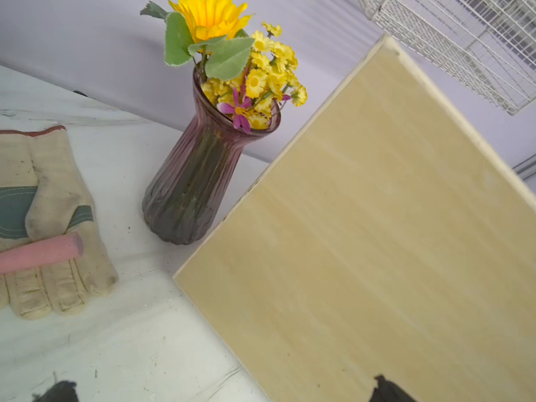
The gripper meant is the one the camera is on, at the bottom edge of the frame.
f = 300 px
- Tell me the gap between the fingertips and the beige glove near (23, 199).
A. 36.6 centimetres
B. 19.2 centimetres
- A
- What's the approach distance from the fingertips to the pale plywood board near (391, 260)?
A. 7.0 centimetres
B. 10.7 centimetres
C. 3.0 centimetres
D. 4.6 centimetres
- B
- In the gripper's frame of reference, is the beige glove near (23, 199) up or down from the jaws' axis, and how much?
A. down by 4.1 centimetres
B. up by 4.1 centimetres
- A
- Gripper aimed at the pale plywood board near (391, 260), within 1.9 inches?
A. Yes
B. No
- B
